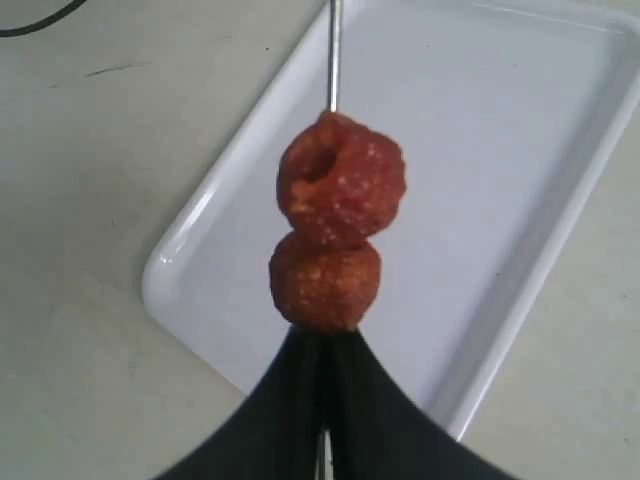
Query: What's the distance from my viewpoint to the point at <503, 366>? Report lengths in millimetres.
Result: 214 millimetres
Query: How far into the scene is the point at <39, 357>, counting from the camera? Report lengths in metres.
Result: 0.305 metres
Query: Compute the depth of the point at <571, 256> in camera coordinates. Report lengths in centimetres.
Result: 22.3 centimetres
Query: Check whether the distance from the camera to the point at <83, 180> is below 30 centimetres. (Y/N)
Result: N
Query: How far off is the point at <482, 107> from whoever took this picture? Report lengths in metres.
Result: 0.267 metres
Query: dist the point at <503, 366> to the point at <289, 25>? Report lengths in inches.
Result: 10.2 inches
